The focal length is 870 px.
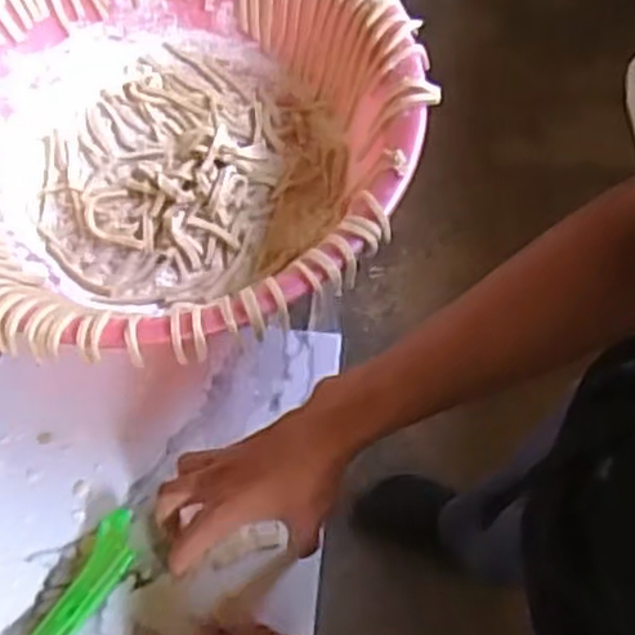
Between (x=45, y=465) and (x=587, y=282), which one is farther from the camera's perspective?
(x=45, y=465)

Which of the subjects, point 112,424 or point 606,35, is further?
point 606,35

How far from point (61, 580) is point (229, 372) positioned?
0.191 meters

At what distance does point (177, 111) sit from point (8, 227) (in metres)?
0.185

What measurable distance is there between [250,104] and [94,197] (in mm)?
168

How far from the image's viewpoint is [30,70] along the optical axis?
2.596 ft

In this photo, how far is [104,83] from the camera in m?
0.830

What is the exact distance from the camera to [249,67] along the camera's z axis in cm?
83.7

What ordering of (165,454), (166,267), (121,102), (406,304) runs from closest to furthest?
(165,454)
(166,267)
(121,102)
(406,304)

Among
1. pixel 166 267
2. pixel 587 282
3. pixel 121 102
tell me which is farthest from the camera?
pixel 121 102

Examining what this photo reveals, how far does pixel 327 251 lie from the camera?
0.615 m

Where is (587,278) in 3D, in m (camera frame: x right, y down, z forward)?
(0.148, -0.022, 0.470)

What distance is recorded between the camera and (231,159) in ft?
2.502

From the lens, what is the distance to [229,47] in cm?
83.6

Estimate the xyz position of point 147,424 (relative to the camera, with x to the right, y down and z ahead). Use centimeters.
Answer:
(-13.0, 8.0, 67.8)

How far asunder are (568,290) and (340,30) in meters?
0.376

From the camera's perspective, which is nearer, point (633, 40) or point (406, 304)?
point (406, 304)

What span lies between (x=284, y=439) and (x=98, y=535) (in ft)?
0.608

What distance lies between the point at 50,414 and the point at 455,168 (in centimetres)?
125.2

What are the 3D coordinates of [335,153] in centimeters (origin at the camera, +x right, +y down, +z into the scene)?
(1.7, -14.9, 77.5)

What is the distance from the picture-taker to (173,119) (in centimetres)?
80.0

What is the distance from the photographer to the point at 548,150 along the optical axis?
5.903 ft

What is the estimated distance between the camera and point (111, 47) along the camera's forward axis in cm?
82.4
